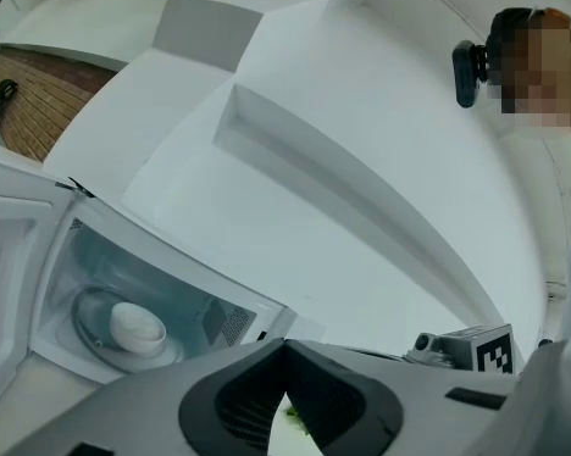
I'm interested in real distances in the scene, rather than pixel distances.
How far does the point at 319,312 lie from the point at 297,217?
33.8cm

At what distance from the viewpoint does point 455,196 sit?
640mm

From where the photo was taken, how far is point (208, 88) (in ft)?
1.413

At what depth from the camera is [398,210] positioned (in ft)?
2.040

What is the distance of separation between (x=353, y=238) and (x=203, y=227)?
20.54 inches

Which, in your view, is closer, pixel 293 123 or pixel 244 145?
pixel 293 123

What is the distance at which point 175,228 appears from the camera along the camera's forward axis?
0.528 meters

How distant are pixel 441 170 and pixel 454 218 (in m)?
0.216

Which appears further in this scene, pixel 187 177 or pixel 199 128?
pixel 187 177

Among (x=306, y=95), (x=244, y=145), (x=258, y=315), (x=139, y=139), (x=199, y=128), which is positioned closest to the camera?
(x=258, y=315)

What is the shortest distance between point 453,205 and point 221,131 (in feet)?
3.167

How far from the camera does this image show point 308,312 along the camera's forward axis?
577 mm

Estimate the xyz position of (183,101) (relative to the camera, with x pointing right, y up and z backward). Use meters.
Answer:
(-0.269, 0.342, -0.410)

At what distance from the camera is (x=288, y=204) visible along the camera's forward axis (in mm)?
623

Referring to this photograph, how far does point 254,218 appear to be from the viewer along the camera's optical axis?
1.934 feet

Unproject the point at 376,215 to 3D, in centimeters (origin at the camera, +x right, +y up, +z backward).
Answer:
(36.3, 5.6, -69.4)

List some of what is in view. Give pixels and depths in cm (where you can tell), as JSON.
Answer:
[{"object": "white bowl", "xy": [137, 326], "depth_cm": 23.0}, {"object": "glass turntable", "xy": [93, 343]}]

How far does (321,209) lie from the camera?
64.7cm
